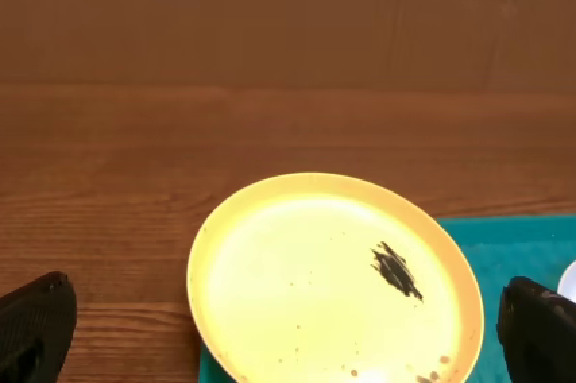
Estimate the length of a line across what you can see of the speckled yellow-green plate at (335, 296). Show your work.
Actual span ≈ 18.3 cm
Edge pixels: (188, 277), (474, 277)
Span in pixels = 474 − 188 = 286 px
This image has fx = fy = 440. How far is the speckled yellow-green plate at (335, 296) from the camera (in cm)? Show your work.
Depth = focal length × actual span / span in pixels = 440 × 18.3 / 286 = 28.2 cm
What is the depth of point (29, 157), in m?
0.439
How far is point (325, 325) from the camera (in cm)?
26.4
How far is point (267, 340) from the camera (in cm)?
25.2
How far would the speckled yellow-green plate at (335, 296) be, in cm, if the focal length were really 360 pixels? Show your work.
Depth = focal length × actual span / span in pixels = 360 × 18.3 / 286 = 23.0 cm
